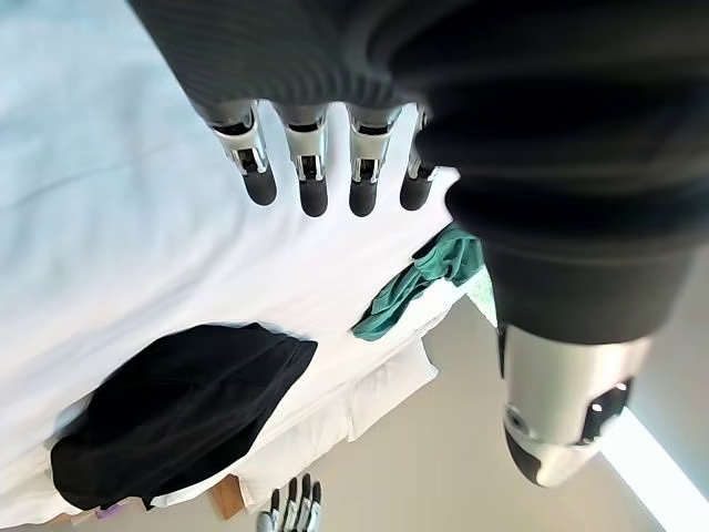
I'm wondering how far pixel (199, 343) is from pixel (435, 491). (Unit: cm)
122.0 cm

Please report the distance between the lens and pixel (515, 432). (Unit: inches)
3.7 in

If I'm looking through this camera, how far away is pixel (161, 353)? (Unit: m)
0.307 m

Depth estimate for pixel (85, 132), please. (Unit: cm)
15.0 cm

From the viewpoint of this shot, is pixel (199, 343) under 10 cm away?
Nope

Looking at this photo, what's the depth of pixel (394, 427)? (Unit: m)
1.308 m

